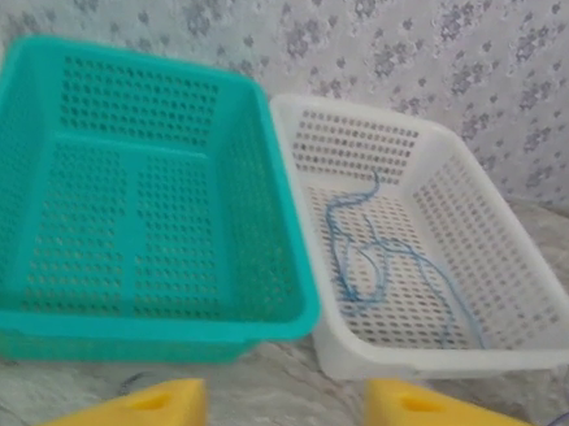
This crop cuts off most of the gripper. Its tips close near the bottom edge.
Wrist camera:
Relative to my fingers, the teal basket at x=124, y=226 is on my left.
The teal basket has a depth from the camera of 51 centimetres.
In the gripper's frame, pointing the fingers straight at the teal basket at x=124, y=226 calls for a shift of 16 centimetres left and 16 centimetres down.
